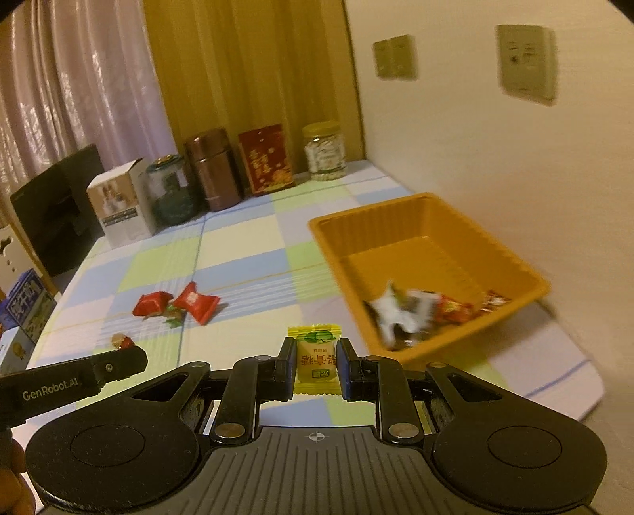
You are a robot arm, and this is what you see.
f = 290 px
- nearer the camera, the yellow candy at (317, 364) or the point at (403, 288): The yellow candy at (317, 364)
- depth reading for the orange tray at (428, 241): 18 in
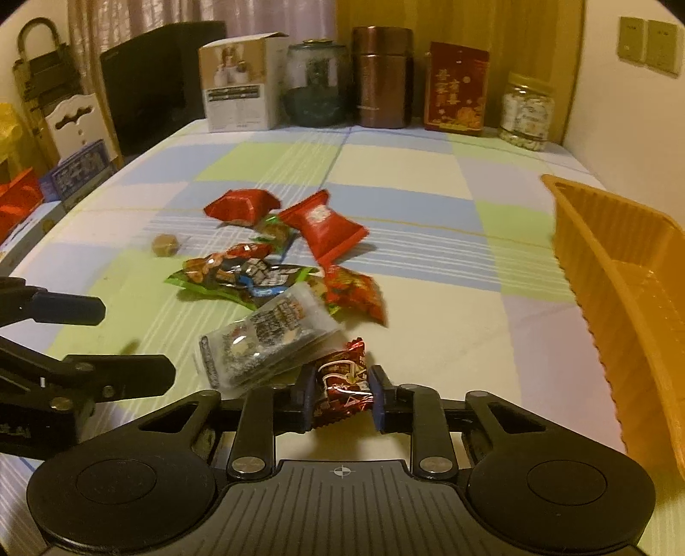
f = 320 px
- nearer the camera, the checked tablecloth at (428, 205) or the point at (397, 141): The checked tablecloth at (428, 205)
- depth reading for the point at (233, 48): 16 in
